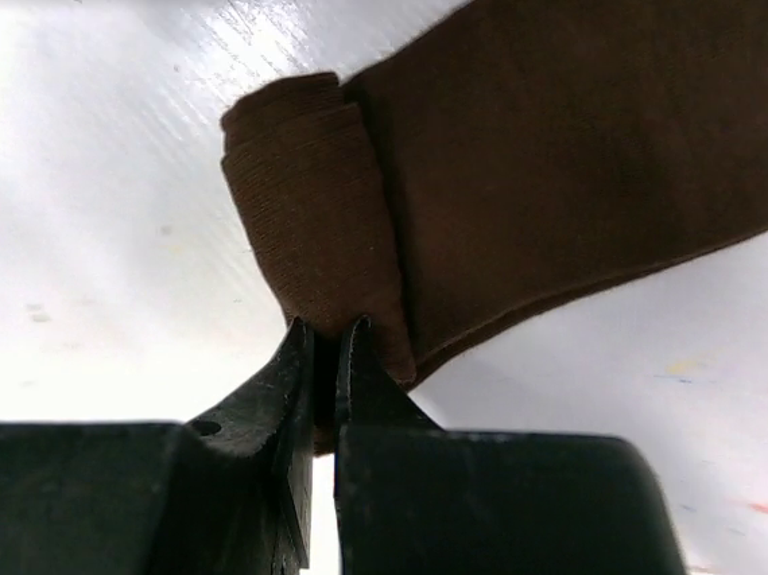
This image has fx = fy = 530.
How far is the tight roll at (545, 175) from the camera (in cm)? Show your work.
True size: about 7.7 cm
Opposite edges: (470, 2), (596, 291)
Size in the image = sqrt((596 - 470)^2 + (291 - 2)^2) = 315 px
Depth = focal length * true size / size in the image = 530 * 7.7 / 315 = 13.0 cm
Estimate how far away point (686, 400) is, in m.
0.137
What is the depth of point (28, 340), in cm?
22.6
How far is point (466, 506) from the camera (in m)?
0.031
